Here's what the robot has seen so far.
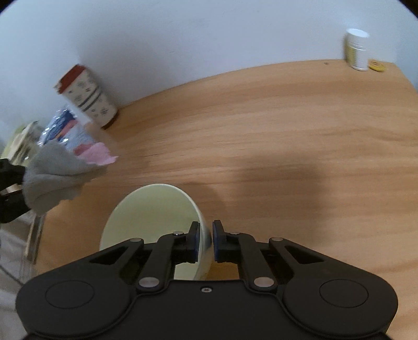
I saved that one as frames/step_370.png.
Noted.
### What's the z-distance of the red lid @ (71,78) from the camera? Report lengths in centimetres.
30.0 centimetres.

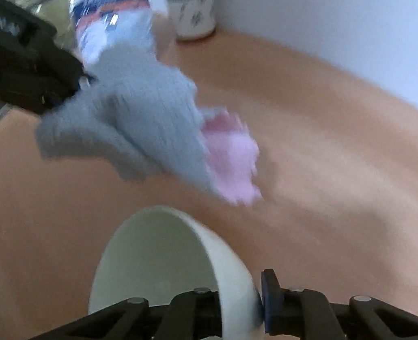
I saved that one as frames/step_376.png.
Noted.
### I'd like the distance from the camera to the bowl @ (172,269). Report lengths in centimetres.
15.4 centimetres.

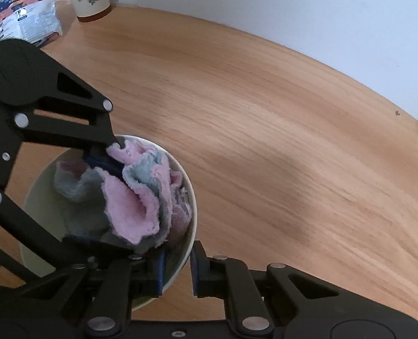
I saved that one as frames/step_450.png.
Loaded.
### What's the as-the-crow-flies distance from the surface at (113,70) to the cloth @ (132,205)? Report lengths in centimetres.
24.2 centimetres.

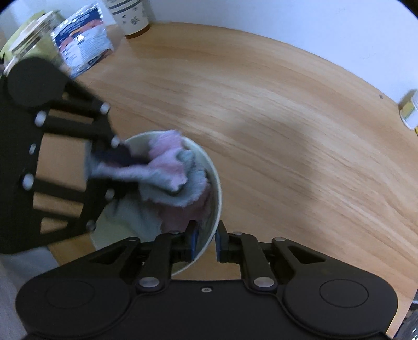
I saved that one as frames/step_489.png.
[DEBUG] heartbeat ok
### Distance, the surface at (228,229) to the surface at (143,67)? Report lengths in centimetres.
28.7 centimetres.

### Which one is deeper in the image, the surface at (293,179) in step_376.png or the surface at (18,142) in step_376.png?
The surface at (18,142) in step_376.png.

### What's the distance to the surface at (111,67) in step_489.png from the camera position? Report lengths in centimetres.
29.4 centimetres.

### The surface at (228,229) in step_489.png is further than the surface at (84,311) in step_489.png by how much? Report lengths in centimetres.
15.0 centimetres.

